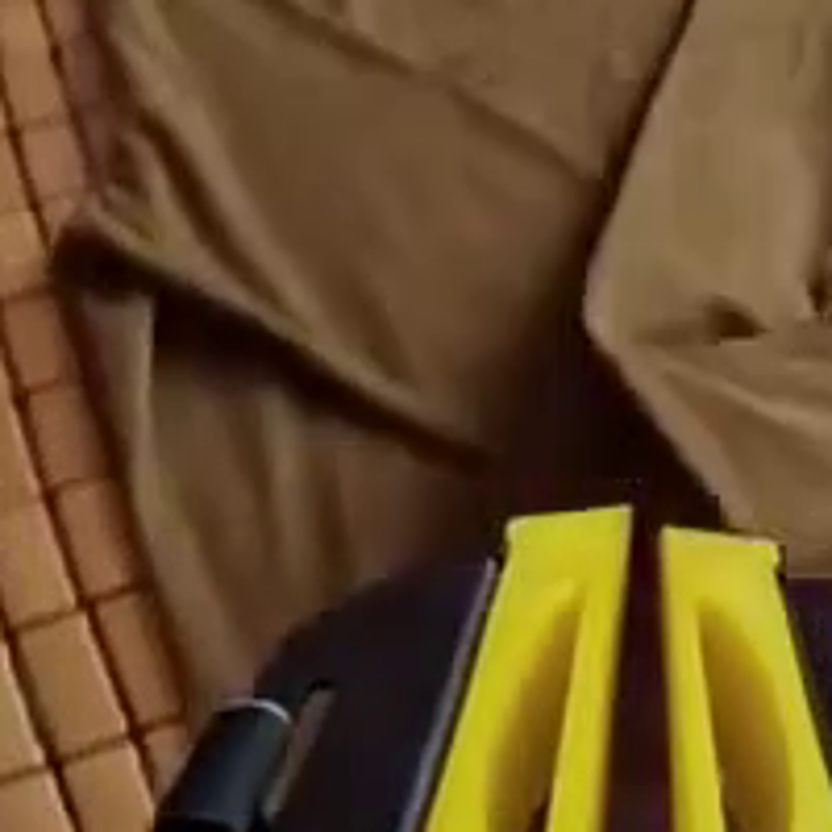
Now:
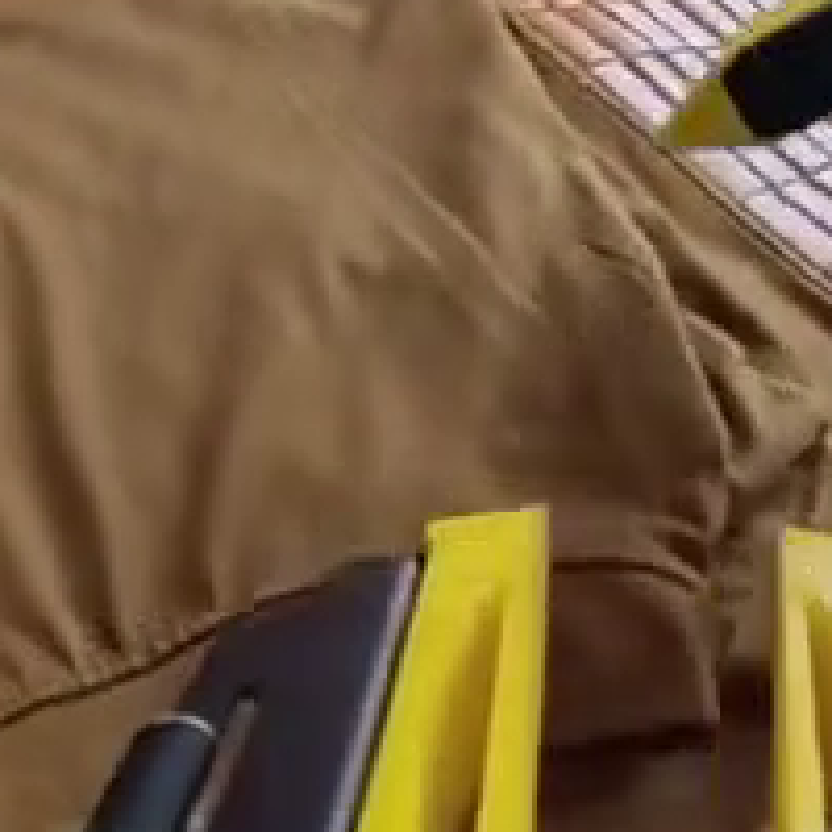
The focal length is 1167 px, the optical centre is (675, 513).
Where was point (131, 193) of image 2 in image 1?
out of view
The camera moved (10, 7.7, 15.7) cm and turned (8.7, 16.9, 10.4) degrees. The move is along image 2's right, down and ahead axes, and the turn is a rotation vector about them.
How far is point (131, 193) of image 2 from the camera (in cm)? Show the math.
Same point in image 1: out of view, so can't triangulate
Depth by eye: about 29.5 cm
